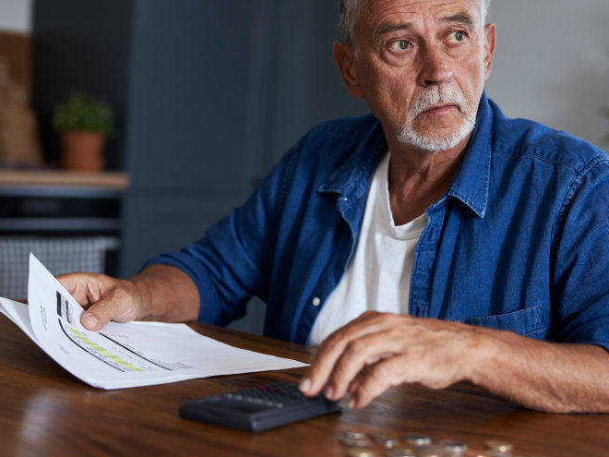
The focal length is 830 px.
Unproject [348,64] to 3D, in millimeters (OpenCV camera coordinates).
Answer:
(86, -323, 1628)

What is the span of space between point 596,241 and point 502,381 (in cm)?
32

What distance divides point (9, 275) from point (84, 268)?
30cm

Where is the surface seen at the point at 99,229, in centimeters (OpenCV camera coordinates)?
(-83, 0, 338)

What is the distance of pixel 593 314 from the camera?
1.03 metres

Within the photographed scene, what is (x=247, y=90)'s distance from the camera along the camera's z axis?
3.72m

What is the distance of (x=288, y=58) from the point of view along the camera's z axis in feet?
12.5

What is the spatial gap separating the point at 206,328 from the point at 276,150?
2.60 m

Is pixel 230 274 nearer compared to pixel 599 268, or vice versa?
pixel 599 268

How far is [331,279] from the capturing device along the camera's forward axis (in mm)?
1413

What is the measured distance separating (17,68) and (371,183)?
274 cm

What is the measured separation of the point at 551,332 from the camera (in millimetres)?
1166

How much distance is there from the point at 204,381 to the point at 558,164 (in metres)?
0.62

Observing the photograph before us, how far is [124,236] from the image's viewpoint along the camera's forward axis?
3.40 meters

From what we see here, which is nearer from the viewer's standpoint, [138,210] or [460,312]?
[460,312]

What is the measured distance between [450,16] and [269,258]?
0.58 meters

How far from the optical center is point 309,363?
1050 mm

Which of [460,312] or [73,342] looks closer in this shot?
[73,342]

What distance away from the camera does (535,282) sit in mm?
1154

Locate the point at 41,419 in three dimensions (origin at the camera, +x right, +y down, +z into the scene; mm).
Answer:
(-241, 175, 767)

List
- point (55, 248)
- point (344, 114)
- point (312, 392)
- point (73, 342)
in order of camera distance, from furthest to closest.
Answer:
1. point (344, 114)
2. point (55, 248)
3. point (73, 342)
4. point (312, 392)

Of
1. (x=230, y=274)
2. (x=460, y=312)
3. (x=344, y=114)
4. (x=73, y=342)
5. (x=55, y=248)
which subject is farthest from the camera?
(x=344, y=114)

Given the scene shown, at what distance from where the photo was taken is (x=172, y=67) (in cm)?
347
